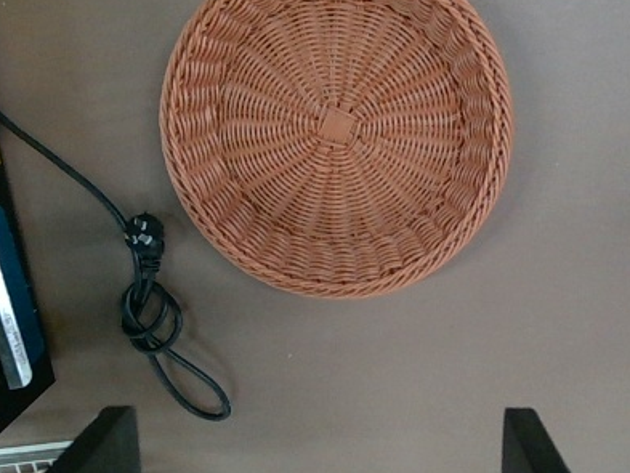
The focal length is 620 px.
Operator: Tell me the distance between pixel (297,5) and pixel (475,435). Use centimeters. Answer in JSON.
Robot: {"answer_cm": 45.2}
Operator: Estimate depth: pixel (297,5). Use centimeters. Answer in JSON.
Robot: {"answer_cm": 52.4}
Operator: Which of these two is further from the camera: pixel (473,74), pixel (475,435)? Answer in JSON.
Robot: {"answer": "pixel (475,435)"}
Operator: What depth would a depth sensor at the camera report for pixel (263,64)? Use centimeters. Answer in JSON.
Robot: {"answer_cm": 54.2}
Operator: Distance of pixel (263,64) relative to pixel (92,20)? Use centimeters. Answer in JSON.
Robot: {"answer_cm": 16.1}
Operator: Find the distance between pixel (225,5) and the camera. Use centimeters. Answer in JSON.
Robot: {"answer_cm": 49.7}
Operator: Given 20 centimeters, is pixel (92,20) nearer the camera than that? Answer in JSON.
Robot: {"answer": false}
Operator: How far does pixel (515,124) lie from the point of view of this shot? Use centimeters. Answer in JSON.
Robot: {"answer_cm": 53.9}
